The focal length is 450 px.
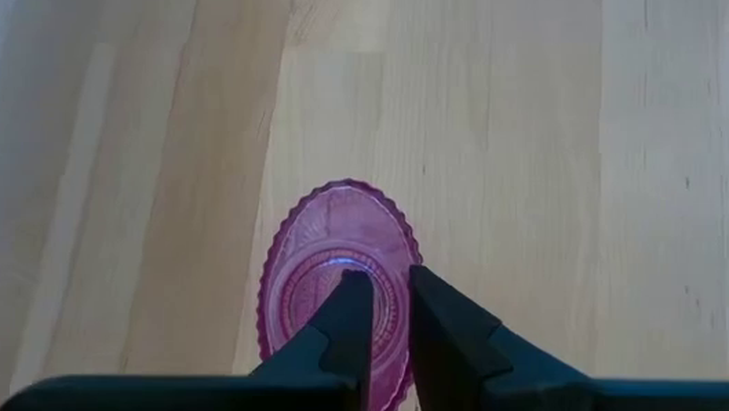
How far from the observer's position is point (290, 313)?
0.10 meters

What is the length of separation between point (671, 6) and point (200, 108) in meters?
0.20

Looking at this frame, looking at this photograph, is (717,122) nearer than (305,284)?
No

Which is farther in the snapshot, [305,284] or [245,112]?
[245,112]

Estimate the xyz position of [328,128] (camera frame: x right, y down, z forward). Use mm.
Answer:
(-15, -32, 186)

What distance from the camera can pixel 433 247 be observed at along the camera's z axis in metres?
0.18

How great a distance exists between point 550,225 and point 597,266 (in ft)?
0.07

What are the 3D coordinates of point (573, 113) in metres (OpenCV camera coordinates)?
(0.085, -0.037, 0.185)

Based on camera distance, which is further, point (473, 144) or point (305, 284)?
point (473, 144)

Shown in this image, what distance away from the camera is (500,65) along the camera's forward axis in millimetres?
189

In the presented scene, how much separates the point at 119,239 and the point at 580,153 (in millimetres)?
192

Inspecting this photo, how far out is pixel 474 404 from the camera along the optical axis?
0.06m

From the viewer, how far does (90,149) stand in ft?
0.61

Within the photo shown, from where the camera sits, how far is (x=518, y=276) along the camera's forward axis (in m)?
0.17

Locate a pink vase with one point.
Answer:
(314,250)

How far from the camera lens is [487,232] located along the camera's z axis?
0.18 meters

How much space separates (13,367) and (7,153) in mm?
91

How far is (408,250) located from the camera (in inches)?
4.13
